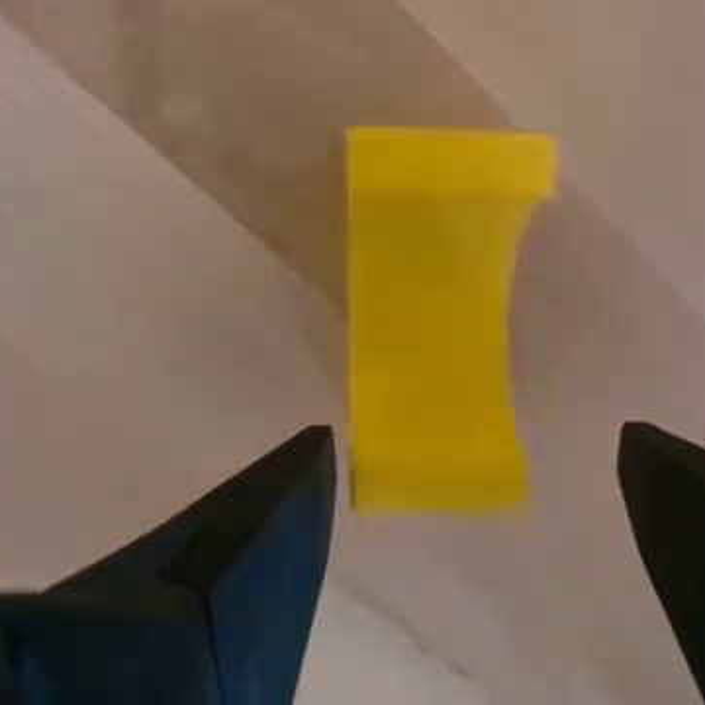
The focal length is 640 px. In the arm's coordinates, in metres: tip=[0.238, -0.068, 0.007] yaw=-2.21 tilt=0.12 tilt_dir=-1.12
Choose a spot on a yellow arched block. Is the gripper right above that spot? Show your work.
Yellow arched block: pixel (431, 312)
Where the gripper would land: (479, 456)
Offset right in the picture ≈ -0.008 m
Offset up in the picture ≈ 0.025 m
Picture right, in the arm's axes = (cos(yaw), sin(yaw)) = (cos(-2.21), sin(-2.21)) = (-0.597, -0.803)
Picture up, in the arm's axes = (-sin(yaw), cos(yaw)) = (0.803, -0.597)
Move = offset right · picture right + offset up · picture up = -0.008 · (-0.597, -0.803) + 0.025 · (0.803, -0.597) = (0.025, -0.009) m
Target = tip + move = (0.238, -0.068) + (0.025, -0.009) = (0.263, -0.077) m
Distance to move = √(0.025² + (-0.009)²) = 0.027 m
Lined up (within 0.02 m)? 0.027 ≥ 0.02, so no
